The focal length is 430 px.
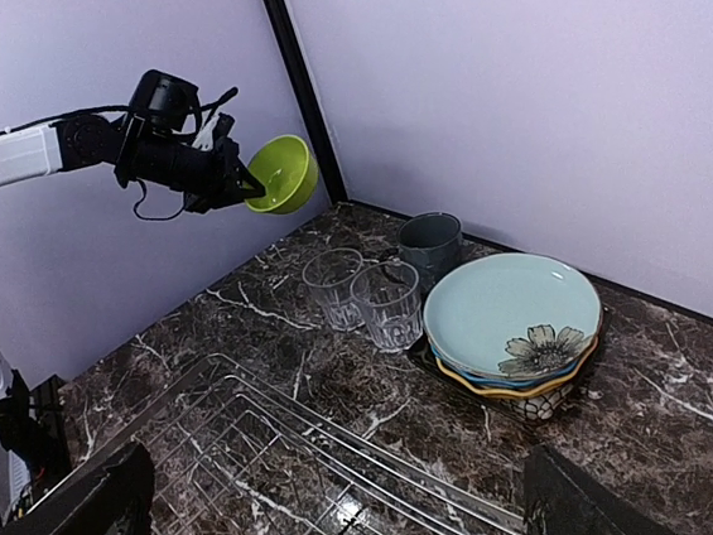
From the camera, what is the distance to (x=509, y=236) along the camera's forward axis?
0.665 meters

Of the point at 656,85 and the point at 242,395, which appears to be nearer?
the point at 656,85

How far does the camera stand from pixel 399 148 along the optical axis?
75.2 cm

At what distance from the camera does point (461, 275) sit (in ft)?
1.697

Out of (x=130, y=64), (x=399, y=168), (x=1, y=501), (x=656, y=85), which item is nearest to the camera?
(x=656, y=85)

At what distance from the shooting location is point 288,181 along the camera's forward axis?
603mm

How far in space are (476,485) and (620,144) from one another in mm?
411

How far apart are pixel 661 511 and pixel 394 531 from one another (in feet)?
0.822

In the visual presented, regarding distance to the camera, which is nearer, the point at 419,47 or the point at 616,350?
the point at 616,350

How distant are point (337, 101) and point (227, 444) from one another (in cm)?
64.9

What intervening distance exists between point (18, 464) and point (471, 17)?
950mm

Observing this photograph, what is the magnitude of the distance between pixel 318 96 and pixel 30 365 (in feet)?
2.580

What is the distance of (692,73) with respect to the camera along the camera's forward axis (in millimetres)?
323

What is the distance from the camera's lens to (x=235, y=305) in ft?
2.361

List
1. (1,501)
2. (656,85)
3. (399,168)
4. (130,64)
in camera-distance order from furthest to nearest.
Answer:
1. (399,168)
2. (130,64)
3. (1,501)
4. (656,85)

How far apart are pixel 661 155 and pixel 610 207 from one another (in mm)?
108

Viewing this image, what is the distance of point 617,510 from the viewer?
0.063 metres

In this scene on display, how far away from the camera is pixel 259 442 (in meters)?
0.473

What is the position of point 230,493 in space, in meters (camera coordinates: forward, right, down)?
(0.421, -0.137, 0.252)

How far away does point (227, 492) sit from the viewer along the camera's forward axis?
0.423 m

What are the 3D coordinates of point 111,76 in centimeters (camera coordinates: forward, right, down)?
(60.4, -41.5, -32.5)

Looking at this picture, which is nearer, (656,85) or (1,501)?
(656,85)

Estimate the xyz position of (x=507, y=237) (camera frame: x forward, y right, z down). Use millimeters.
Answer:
(670, 245, -47)
